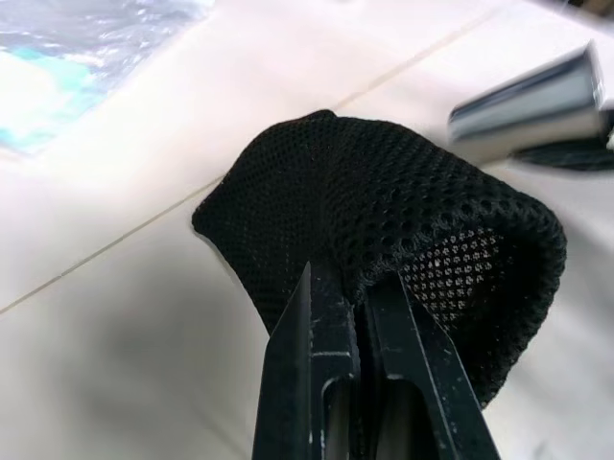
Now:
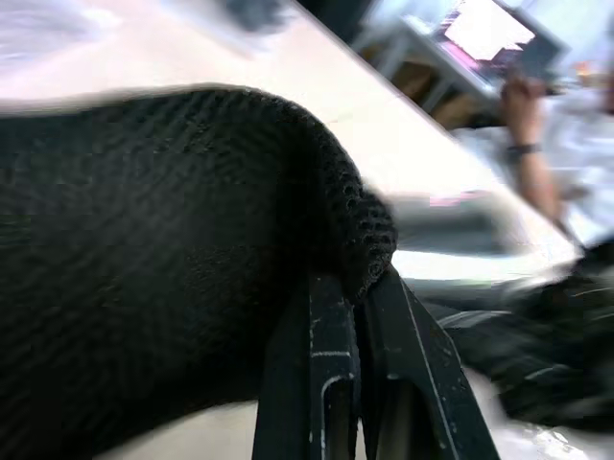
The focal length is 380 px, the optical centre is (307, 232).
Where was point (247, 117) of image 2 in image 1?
moved
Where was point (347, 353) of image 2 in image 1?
on the gripper
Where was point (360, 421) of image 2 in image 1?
on the gripper
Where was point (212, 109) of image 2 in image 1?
moved
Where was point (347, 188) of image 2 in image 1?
on the gripper
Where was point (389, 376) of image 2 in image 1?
on the gripper
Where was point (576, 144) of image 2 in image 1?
out of view
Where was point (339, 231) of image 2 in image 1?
on the gripper
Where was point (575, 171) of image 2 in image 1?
out of view
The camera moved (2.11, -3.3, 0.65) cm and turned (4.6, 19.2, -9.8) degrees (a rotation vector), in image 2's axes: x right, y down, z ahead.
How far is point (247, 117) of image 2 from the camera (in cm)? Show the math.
Match in image 1: it moved, so can't triangulate
Depth by eye ~ 9.6 cm
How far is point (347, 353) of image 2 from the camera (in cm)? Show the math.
Match in image 1: it moves with the camera, so can't triangulate
Depth by eye ~ 6.0 cm
